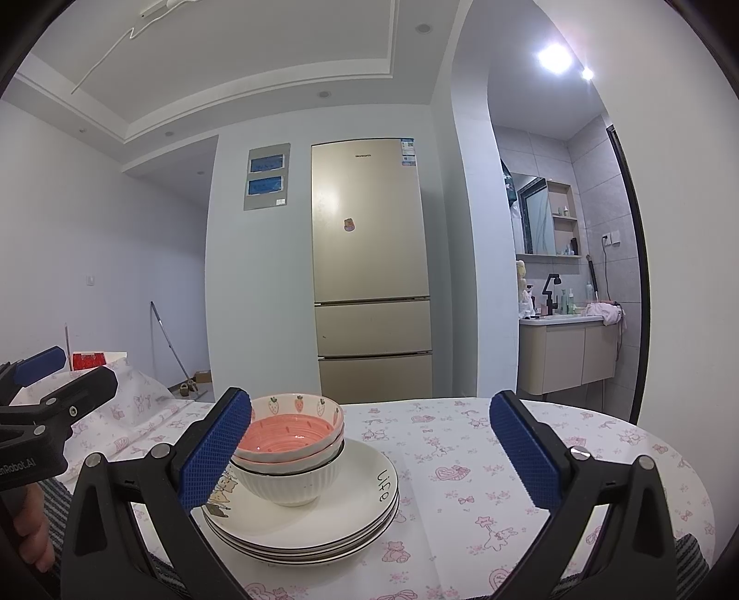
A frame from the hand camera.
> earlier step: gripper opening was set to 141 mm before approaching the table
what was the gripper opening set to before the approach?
141 mm
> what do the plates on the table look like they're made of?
glazed ceramic
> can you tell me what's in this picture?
a gripper reaches over a table with a pink-patterned cover holding stacked plates and bowls, with a fridge and a bathroom sink area behind.
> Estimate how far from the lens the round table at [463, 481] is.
about 0.9ft
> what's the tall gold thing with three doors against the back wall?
it's a fridge.
